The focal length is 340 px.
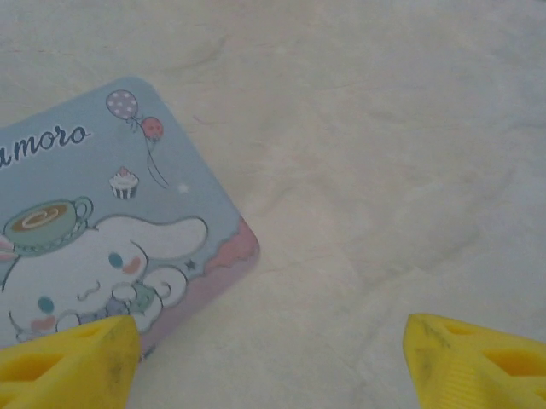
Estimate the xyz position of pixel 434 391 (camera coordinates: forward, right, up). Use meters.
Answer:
(0.078, 0.039, -0.044)

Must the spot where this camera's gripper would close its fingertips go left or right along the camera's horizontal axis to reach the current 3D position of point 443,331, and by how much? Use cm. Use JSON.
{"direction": "right", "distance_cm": 4.0}

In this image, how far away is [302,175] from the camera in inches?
11.53

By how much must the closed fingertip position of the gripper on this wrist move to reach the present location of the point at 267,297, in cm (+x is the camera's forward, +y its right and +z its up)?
(17.1, -0.1, -3.7)

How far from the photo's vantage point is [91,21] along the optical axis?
10.14 inches

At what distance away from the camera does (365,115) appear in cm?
32.7

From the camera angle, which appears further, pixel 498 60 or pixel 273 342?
pixel 498 60

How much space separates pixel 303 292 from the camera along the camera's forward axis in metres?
0.274

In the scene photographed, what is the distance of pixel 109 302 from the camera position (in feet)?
0.528

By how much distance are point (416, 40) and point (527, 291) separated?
299 millimetres

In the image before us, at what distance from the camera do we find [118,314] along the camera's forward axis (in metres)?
0.161

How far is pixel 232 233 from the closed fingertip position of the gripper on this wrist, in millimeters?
98

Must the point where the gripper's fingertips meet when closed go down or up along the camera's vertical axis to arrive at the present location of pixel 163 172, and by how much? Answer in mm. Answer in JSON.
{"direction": "up", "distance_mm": 53}

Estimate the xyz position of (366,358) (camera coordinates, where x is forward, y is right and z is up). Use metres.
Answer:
(0.281, 0.083, -0.129)

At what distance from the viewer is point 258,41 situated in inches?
11.92

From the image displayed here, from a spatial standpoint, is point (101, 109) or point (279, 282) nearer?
point (101, 109)

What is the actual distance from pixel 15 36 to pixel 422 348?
312mm

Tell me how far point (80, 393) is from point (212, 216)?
4.83 inches

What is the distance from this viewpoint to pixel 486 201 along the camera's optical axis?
1.183 feet

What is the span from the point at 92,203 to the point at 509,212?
0.410 m

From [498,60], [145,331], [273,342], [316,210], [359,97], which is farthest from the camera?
[498,60]

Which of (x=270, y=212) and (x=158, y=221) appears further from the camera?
(x=270, y=212)

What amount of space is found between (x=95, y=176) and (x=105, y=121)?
0.100 ft

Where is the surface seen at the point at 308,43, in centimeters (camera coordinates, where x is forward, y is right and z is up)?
(32.1, 3.9, 15.7)

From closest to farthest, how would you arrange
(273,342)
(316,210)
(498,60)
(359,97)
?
(273,342)
(316,210)
(359,97)
(498,60)

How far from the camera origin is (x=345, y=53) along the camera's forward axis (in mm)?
334

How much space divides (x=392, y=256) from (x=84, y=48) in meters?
0.309
